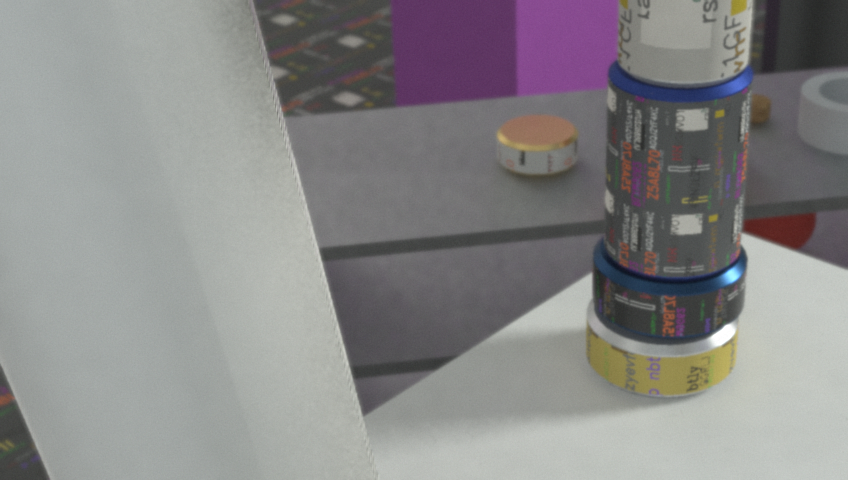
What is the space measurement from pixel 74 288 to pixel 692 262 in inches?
19.97

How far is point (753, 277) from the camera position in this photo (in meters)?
0.887

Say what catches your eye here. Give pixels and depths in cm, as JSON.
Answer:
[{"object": "can", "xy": [675, 175], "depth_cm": 71.7}]

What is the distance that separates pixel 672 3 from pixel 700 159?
8.4cm

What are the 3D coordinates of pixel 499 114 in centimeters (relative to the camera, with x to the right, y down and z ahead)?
(8.5, -14.2, 159.7)

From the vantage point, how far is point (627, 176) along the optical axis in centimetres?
73.2

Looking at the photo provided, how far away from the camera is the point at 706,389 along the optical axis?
0.776 m

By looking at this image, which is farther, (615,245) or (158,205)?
(615,245)

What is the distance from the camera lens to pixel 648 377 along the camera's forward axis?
30.27 inches

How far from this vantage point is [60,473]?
1.043 feet

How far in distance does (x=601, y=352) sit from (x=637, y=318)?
0.111 feet

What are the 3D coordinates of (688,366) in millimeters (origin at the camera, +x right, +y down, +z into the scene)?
(143, 68, 764)

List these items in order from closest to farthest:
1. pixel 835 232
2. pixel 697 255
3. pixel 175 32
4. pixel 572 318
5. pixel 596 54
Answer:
pixel 175 32, pixel 697 255, pixel 572 318, pixel 835 232, pixel 596 54

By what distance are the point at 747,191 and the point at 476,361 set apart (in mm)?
666

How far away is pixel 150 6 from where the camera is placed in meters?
0.258

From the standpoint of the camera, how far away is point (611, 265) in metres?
0.769

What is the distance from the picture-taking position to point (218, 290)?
0.289 meters

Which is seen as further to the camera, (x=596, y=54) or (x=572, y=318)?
(x=596, y=54)
